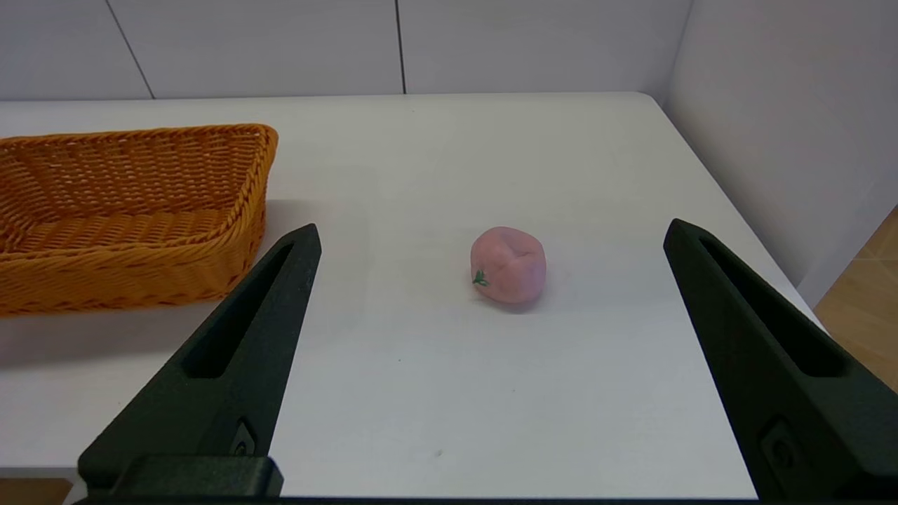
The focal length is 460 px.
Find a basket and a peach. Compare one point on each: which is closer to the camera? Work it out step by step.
Basket: at (134, 210), depth: about 47.6 cm
Peach: at (508, 264), depth: about 35.3 cm
Depths: 35.3 < 47.6
Closer: peach
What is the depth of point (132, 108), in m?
0.655
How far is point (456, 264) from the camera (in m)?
0.411
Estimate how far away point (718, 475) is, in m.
0.273
